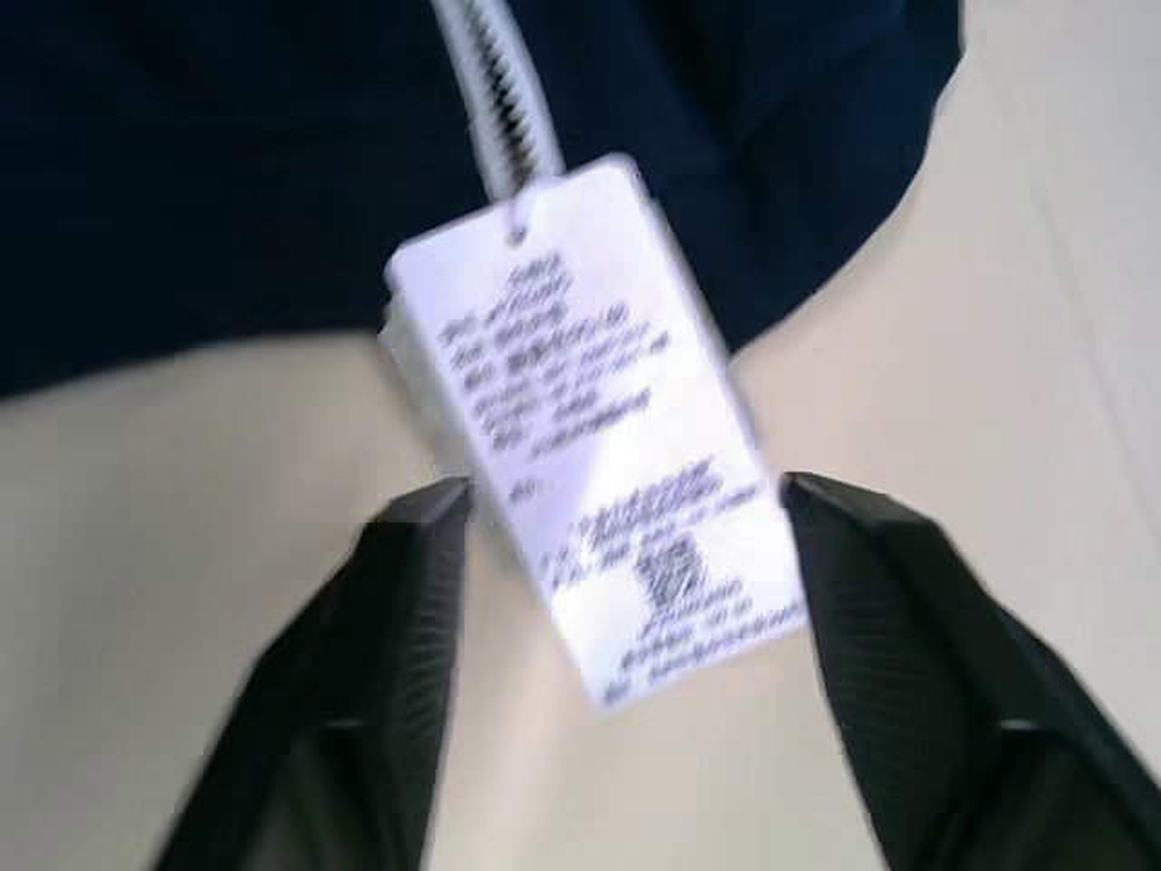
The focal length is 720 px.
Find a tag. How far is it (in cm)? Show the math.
Location: (599, 418)
Endpoints: (489, 490), (726, 376)
Span in pixels = √((726 - 489)² + (490 - 376)²) = 263 px
Real span ≈ 4.7 cm
Distance from the camera = focal length · real span / span in pixels = 720 · 4.7 / 263 = 12.9 cm
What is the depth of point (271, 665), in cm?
6.4
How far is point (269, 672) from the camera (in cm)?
6.3
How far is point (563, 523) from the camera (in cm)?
12.6
